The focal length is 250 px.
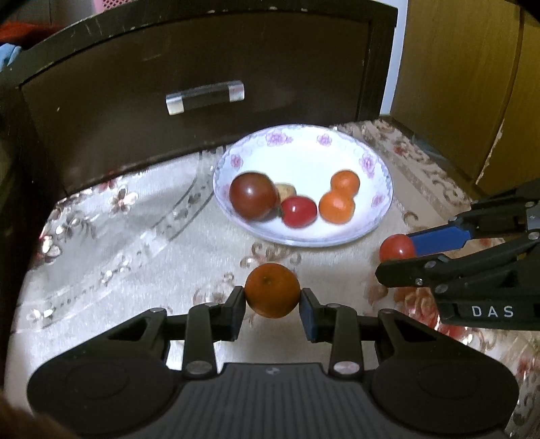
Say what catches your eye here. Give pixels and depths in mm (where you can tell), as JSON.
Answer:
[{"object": "wooden cabinet", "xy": [473, 84]}, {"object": "patterned cloth", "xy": [135, 243], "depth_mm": 228}, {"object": "orange mandarin", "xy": [272, 289], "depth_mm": 141}, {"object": "tomato", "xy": [396, 247], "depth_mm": 160}]

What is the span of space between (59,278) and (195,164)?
21.2cm

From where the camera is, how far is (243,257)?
0.221m

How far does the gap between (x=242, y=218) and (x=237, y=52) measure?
7.55 inches

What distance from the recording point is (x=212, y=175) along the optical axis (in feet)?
0.933

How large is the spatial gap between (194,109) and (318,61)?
0.550 ft

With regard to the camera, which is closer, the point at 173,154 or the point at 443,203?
the point at 443,203

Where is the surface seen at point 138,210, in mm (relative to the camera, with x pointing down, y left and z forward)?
(-27, 150, 253)

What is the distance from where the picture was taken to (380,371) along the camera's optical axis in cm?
5.3

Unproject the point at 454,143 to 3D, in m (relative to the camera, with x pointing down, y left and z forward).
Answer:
(-0.282, -0.569, 0.595)

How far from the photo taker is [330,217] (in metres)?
0.220

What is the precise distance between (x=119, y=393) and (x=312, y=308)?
94 mm

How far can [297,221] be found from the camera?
0.217m

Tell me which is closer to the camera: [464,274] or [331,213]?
[464,274]

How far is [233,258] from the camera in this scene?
0.221 metres

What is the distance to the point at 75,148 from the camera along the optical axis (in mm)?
228

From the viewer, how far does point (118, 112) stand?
0.226m
